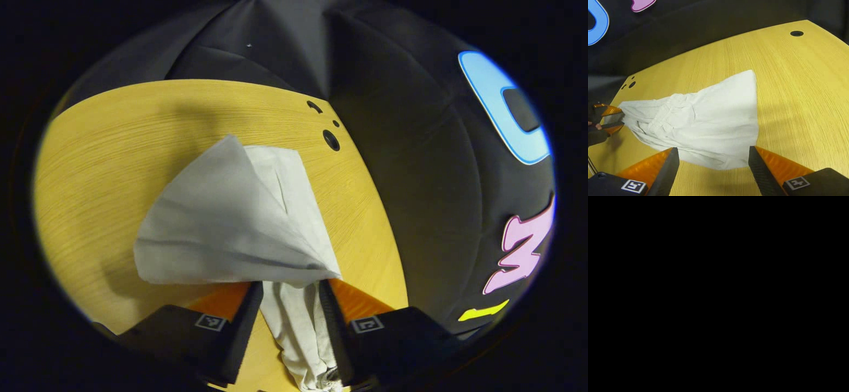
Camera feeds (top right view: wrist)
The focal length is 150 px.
So how far away from us is the trousers at (707, 126) in this picture, in inches?
13.0 inches.
Nearer to camera: pixel (797, 102), or pixel (746, 37)?
That's pixel (797, 102).
distance from the trousers at (707, 126) to pixel (702, 121), in inches?
That's roughly 0.8 inches.
